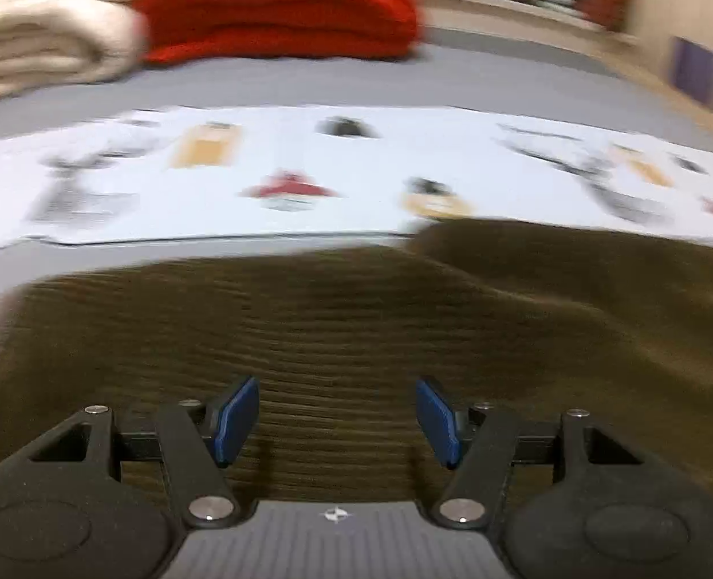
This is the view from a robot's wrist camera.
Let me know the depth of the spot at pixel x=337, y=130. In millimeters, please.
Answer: 502
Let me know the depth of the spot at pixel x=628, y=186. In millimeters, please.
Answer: 466
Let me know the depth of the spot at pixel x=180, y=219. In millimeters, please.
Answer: 346
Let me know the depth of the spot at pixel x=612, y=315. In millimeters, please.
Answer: 255
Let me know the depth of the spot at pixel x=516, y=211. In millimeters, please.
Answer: 393
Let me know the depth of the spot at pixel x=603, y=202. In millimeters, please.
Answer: 426
